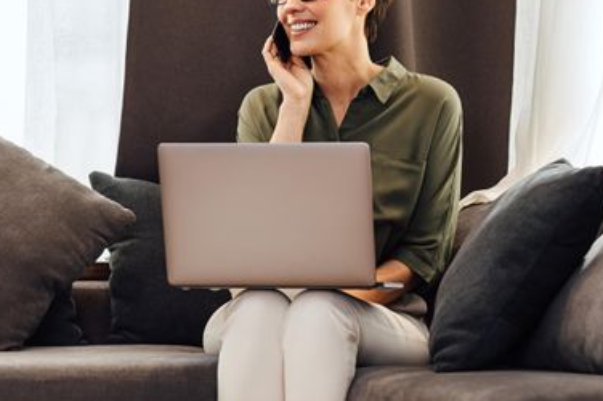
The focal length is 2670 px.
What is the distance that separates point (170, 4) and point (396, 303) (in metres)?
1.55

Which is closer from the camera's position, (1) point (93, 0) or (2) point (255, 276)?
(2) point (255, 276)

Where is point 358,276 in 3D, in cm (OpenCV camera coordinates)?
(11, 14, 505)

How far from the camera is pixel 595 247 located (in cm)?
517

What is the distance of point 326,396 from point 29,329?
117cm

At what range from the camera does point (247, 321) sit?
514cm

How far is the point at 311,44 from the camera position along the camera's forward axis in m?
6.18

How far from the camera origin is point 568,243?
4.96 metres

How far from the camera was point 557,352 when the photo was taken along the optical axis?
490 cm

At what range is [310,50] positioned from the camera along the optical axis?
20.3 ft

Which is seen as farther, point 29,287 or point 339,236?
point 29,287

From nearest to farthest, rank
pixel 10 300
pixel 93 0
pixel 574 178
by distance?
pixel 574 178
pixel 10 300
pixel 93 0

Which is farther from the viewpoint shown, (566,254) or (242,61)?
(242,61)

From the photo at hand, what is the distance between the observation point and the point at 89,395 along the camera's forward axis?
17.0 feet

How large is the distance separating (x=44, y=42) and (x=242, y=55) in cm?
53

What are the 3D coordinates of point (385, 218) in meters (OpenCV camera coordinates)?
(0.18, 0.04, 5.87)

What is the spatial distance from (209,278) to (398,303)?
823 mm

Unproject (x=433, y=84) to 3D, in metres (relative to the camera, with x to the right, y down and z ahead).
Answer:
(0.31, -0.27, 6.18)

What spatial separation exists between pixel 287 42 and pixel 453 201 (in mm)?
684

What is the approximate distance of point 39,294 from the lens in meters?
6.02

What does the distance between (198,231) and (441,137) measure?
1.12 metres

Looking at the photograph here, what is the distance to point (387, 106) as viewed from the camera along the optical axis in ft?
20.1

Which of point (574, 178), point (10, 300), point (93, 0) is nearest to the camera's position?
point (574, 178)
